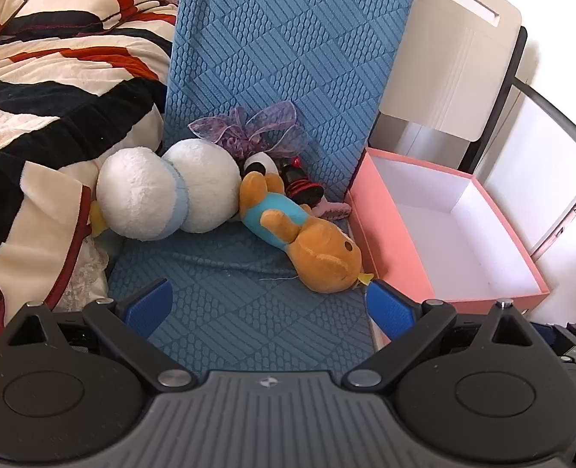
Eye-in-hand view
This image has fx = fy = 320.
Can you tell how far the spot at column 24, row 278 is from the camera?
The depth is 21.7 cm.
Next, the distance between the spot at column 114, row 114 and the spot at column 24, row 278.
~27.9 cm
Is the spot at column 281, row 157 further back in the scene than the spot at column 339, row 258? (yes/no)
Yes
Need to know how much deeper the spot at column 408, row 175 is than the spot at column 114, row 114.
Around 22.6 cm, I think.
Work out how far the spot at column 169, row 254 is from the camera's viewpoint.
That's 43.2 cm.
